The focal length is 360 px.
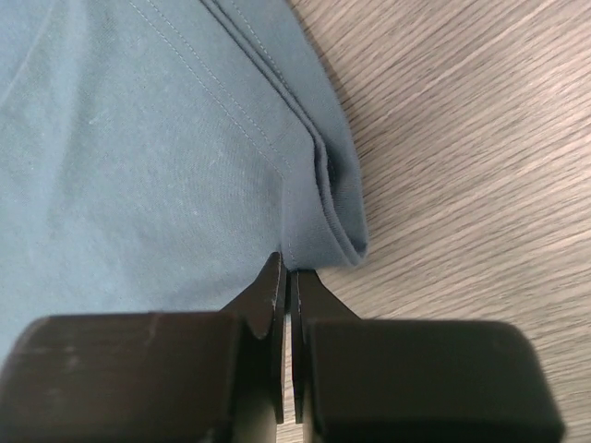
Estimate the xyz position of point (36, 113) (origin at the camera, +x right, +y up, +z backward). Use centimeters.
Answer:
(-13.0, 5.3, -17.8)

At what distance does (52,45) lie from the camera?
16.0 cm

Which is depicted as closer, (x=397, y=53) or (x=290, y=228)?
(x=397, y=53)

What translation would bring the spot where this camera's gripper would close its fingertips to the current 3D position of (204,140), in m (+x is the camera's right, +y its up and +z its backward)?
(-0.036, 0.052, -0.002)

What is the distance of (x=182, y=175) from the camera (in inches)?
6.35

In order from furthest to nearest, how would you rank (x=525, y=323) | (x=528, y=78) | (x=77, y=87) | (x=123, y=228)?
(x=123, y=228) > (x=77, y=87) > (x=525, y=323) > (x=528, y=78)

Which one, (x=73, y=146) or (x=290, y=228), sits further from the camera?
(x=73, y=146)

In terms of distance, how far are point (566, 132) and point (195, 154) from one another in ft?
0.44

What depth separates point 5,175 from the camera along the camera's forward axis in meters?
0.20

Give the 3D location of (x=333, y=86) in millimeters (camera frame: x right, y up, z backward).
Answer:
(13, 48, -128)

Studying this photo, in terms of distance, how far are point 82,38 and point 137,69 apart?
2.8 cm

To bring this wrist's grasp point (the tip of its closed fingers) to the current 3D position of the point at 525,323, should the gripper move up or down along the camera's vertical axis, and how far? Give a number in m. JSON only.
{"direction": "down", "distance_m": 0.020}

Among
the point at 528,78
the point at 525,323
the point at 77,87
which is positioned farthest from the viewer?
the point at 77,87

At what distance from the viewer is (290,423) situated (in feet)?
0.34

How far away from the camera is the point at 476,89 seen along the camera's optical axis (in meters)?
0.11

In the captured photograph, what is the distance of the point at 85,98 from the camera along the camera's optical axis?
162 millimetres

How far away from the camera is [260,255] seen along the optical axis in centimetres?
16.1

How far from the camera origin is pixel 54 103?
17.2 cm

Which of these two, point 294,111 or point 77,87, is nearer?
point 294,111

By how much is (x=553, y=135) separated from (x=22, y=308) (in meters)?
0.30

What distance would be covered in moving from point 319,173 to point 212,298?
0.09m

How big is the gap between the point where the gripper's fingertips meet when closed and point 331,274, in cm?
1.8

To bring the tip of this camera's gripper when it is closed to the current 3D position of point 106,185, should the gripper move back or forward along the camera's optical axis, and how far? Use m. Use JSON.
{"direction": "forward", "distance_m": 0.028}

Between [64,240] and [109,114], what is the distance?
0.278 ft

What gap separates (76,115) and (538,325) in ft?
0.70

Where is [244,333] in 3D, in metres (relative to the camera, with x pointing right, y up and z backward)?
(-0.006, -0.012, -0.039)

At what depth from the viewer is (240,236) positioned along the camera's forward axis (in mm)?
161
